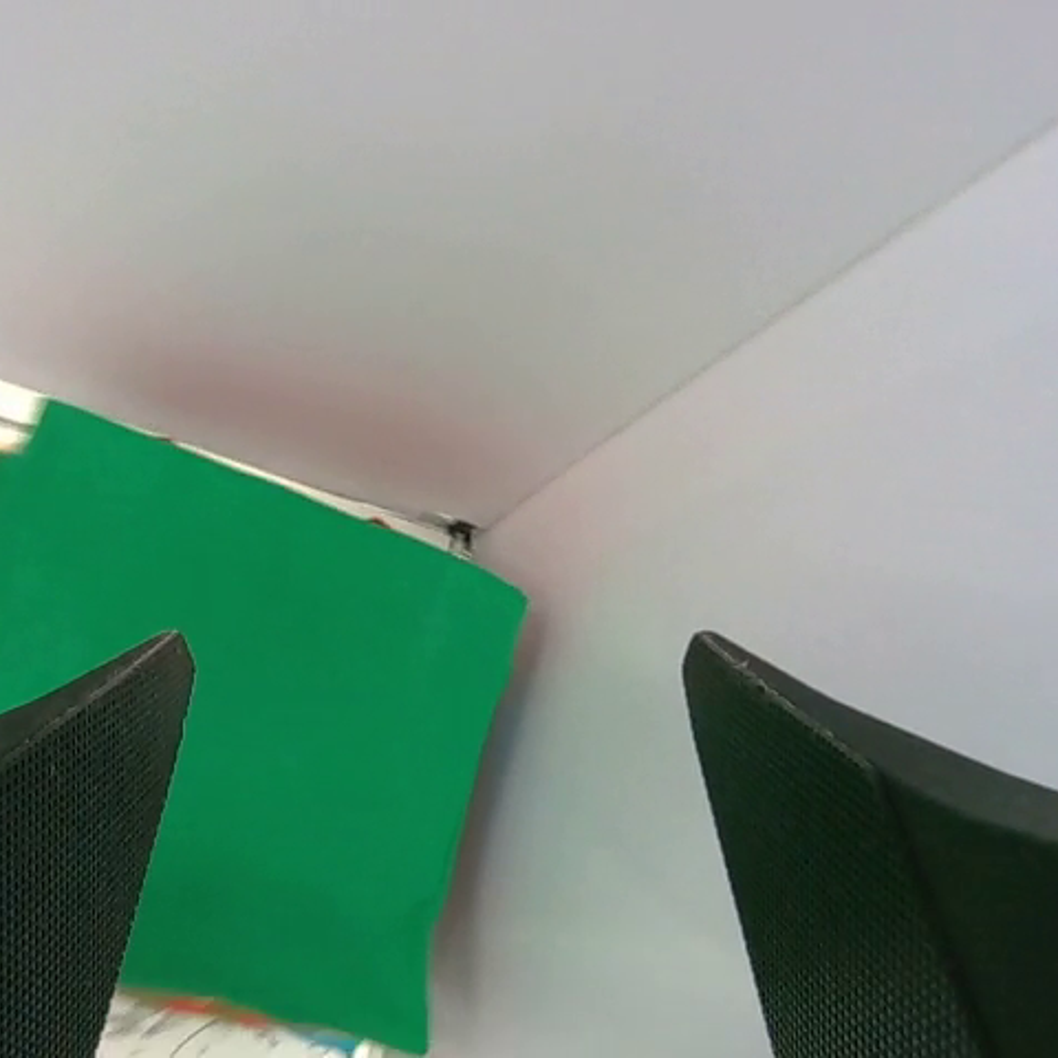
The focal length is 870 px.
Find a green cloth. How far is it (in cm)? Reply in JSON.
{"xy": [351, 649], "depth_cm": 39.8}
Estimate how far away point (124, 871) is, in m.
0.119
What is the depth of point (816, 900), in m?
0.097
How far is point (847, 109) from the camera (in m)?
0.275
